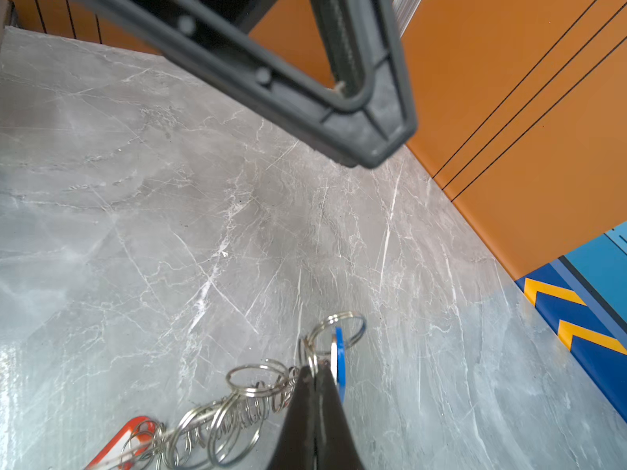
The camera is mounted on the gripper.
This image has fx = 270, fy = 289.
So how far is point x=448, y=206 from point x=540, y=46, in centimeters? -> 30.2
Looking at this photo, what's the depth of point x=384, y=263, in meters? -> 0.397
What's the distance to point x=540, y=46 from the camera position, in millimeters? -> 461
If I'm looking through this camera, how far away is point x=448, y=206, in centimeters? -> 57.3
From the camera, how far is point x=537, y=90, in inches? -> 18.7
